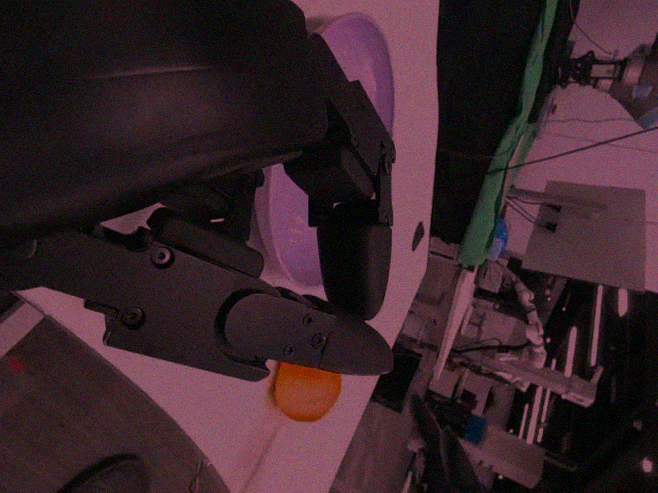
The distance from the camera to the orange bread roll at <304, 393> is 381 millimeters.
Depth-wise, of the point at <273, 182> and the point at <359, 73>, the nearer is the point at <273, 182>.
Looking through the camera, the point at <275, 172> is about 262 millimeters away.
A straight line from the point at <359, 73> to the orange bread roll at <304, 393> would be 289 millimeters long.
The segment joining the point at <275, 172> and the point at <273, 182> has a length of 9 millimeters.
